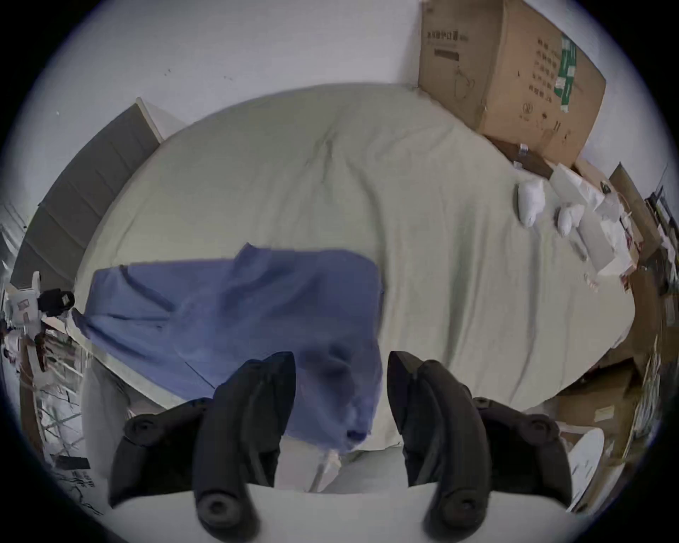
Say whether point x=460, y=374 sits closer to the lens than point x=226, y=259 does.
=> yes
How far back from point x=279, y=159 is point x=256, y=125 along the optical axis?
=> about 123 millimeters
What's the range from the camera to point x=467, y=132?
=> about 386 millimeters
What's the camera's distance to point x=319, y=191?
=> about 275 millimeters
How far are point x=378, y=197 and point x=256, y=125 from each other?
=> about 480 millimeters
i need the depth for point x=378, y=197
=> about 262 millimeters
